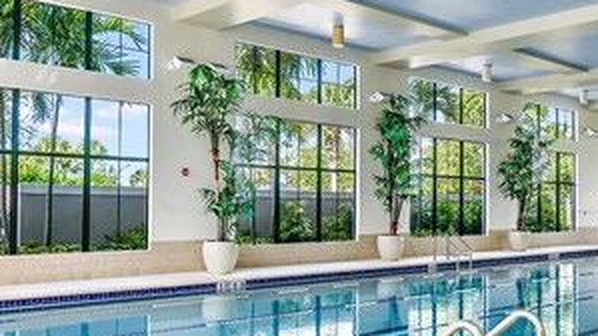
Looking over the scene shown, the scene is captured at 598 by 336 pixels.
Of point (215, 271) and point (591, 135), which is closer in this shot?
point (215, 271)

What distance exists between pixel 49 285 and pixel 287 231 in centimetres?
401

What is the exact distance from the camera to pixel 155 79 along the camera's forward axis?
34.2ft

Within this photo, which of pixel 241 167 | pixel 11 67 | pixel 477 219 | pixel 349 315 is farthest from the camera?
pixel 477 219

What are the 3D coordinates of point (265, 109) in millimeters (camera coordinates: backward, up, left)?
(-11500, 943, 498)

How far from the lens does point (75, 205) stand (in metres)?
10.0

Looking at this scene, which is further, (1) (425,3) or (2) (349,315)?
(1) (425,3)

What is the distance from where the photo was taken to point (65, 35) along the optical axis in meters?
10.1

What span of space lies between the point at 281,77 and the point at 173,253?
3479 mm

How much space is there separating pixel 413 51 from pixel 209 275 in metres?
5.11

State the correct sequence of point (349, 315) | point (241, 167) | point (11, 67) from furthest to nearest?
1. point (241, 167)
2. point (11, 67)
3. point (349, 315)

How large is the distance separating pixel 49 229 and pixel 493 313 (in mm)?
6016

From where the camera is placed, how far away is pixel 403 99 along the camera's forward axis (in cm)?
1266

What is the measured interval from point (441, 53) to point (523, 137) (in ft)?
13.8

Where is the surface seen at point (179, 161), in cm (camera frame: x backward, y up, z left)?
(-1053, 8, 168)

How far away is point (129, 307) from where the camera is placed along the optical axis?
8.28m

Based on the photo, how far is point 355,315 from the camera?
763cm

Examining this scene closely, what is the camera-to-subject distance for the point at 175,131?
10540mm

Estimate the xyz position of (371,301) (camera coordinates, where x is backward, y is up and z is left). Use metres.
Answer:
(-8.58, -1.69, -0.92)

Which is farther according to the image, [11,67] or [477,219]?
[477,219]

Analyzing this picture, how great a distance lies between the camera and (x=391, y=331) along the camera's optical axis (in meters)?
6.68

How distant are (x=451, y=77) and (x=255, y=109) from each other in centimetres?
480

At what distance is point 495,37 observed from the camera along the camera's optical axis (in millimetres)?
10518
